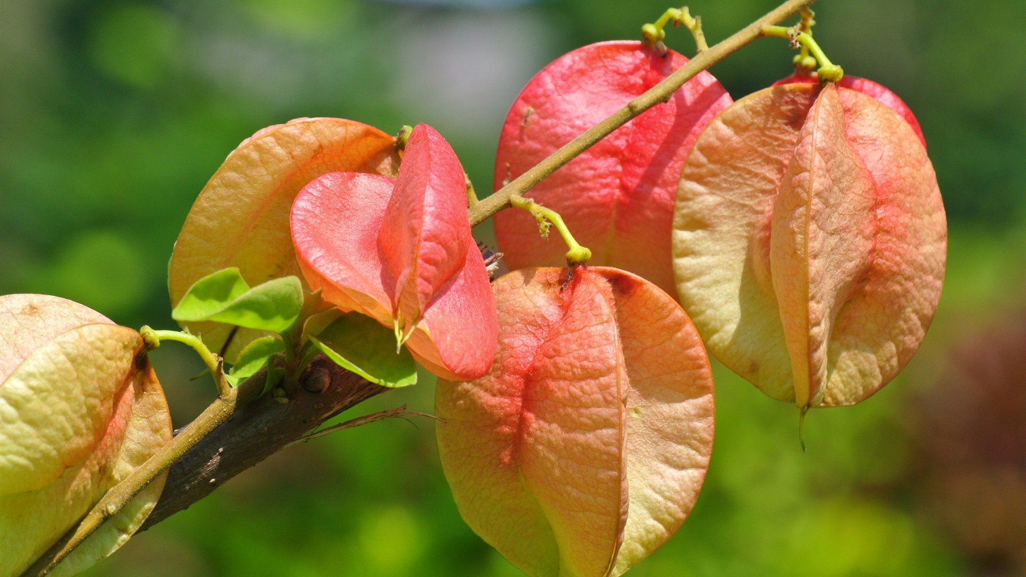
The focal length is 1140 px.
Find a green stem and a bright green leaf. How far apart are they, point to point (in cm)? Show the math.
Green stem: at (197, 347), depth ~ 14.7 cm
Bright green leaf: at (242, 302), depth ~ 13.6 cm
Offset in the image plane ~ 1.0 cm
Depth offset = 14.7 - 13.6 = 1.1 cm
Distance = sqrt(offset in the image plane**2 + depth offset**2) = sqrt(1.0**2 + 1.1**2) = 1.5 cm
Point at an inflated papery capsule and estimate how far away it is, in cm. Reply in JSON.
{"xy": [811, 240], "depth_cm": 15.8}
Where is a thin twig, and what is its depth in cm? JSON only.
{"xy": [362, 421], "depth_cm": 16.6}
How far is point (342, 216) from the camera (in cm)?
15.2
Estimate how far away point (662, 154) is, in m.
0.182
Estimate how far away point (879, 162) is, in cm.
16.9
